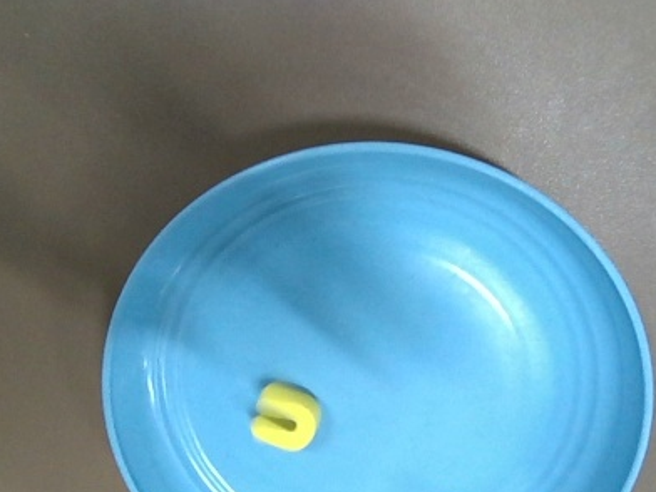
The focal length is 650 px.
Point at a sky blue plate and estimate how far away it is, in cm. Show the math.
Pixel: (462, 333)
Edge pixels: (129, 484), (624, 283)
Apparent span = √((624 − 129)² + (484 − 283)²) = 534 px
Real span ≈ 19.4 cm
Depth = focal length × real span / apparent span = 650 × 19.4 / 534 = 23.6 cm
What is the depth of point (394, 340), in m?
0.241
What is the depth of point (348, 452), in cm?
25.7
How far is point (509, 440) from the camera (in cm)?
25.2
